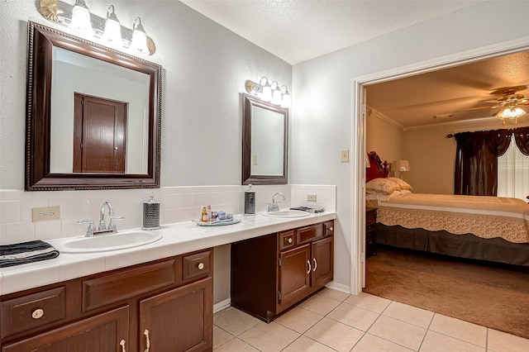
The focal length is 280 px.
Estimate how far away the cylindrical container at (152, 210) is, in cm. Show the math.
Endpoints: (151, 195), (151, 229)
True size ≈ 22.9 cm
Apparent size = 229 - 195 = 34 px
Distance from the camera = focal length * true size / apparent size = 280 * 22.9 / 34 = 188.6 cm
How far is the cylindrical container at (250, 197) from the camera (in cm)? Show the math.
Endpoints: (249, 184), (249, 215)
True size ≈ 28.5 cm
Apparent size = 215 - 184 = 31 px
Distance from the camera = focal length * true size / apparent size = 280 * 28.5 / 31 = 257.4 cm
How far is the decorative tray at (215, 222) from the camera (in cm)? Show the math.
Endpoints: (196, 224), (241, 220)
True size ≈ 32.5 cm
Apparent size = sqrt((241 - 196)^2 + (224 - 220)^2) = 45 px
Distance from the camera = focal length * true size / apparent size = 280 * 32.5 / 45 = 202.2 cm
